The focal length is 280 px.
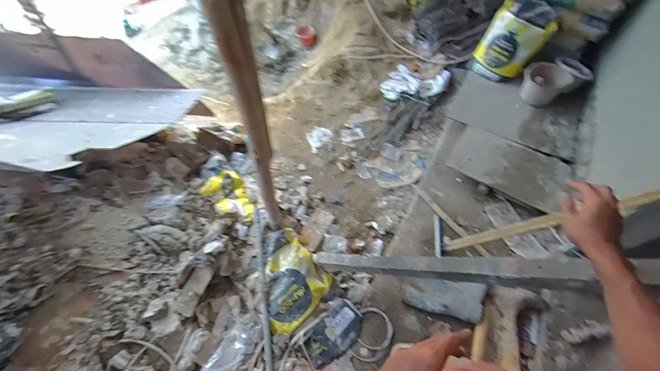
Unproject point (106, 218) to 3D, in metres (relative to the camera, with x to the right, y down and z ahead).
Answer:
(-0.947, 0.140, 1.203)

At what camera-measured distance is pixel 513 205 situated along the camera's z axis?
157.4cm

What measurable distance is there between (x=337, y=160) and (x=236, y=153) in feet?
2.258

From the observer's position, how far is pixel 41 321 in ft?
3.126

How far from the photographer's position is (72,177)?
126.6 cm

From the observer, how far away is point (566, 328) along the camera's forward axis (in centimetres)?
120.2

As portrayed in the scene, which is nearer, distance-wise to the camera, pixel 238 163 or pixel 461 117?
pixel 238 163

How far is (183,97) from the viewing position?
5.655 feet

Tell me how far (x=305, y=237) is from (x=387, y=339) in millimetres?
657

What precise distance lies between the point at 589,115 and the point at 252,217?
2.075m

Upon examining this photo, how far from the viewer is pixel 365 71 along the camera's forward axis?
240.2 centimetres

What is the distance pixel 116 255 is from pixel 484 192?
71.51 inches

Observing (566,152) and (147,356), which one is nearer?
(147,356)

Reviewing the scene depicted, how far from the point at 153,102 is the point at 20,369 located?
1.347 meters

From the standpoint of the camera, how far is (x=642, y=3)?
1.505m

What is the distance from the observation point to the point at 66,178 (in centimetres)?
125.5

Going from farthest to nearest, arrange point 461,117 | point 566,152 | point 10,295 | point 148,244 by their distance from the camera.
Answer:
point 461,117 → point 566,152 → point 148,244 → point 10,295

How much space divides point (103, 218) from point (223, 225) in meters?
0.477

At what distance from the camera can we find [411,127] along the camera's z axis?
2203 mm

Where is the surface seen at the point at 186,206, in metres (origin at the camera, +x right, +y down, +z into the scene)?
(-0.746, 0.109, 1.480)

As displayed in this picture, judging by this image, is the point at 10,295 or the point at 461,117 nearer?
the point at 10,295

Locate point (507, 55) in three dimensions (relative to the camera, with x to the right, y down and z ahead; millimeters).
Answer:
(1160, -850, 1855)

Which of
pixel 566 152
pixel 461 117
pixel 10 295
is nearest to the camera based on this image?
pixel 10 295
